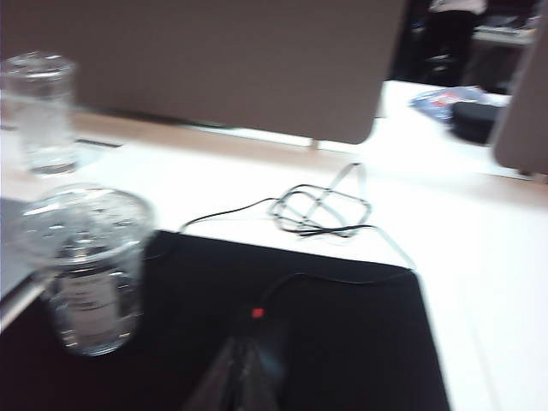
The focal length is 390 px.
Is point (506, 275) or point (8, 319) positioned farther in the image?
point (506, 275)

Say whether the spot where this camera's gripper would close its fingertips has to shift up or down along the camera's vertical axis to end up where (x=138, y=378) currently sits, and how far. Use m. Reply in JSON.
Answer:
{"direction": "down", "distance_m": 0.094}

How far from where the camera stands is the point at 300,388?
0.299 m

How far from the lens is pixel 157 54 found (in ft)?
2.279

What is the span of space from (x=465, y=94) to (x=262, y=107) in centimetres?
64.9

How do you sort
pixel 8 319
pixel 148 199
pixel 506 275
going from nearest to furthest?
pixel 8 319 → pixel 506 275 → pixel 148 199

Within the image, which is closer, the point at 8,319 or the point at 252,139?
the point at 8,319

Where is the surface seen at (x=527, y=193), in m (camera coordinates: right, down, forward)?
(0.414, -0.019, 0.653)

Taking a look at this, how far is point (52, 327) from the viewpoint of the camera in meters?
0.327

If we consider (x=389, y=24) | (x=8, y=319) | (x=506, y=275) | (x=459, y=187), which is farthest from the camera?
(x=459, y=187)

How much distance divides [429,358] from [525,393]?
0.253ft

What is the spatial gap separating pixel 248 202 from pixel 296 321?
8.84 inches

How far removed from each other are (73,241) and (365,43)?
534mm

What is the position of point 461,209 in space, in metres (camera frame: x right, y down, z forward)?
(0.271, 0.008, 0.581)

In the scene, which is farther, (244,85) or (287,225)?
(244,85)

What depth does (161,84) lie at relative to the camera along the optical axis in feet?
2.373

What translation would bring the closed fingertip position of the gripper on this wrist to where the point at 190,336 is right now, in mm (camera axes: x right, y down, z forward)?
(-66, 75, 235)

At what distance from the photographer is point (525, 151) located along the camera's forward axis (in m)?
0.668

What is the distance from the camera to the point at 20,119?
1.653 ft

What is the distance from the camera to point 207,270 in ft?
1.331

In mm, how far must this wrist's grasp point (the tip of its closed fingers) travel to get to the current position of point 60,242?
209

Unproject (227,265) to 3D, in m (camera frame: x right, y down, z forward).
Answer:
(-0.055, 0.065, 0.415)

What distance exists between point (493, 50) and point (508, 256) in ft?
11.676

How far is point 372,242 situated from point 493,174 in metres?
0.370

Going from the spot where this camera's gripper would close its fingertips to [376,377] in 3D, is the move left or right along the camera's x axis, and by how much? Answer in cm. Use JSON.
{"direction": "right", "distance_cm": 8.7}

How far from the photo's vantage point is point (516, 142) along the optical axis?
2.180ft

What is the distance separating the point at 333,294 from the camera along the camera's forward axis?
392 mm
